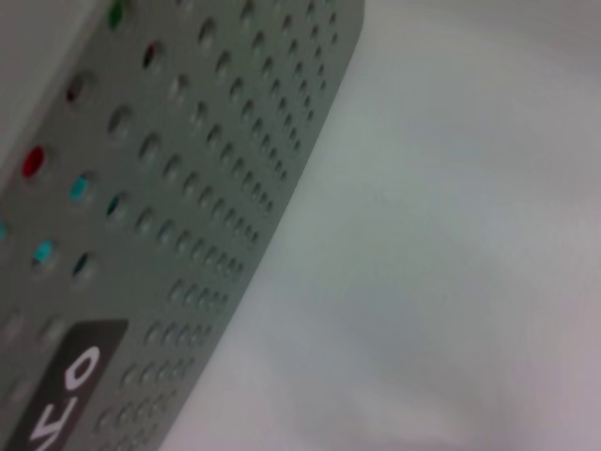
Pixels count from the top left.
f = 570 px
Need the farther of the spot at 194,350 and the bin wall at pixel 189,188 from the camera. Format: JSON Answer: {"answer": "spot at 194,350"}
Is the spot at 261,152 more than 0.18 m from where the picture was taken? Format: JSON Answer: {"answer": false}
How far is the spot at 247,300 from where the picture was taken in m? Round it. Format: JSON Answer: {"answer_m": 0.20}
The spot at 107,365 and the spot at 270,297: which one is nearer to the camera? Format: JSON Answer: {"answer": "spot at 107,365"}
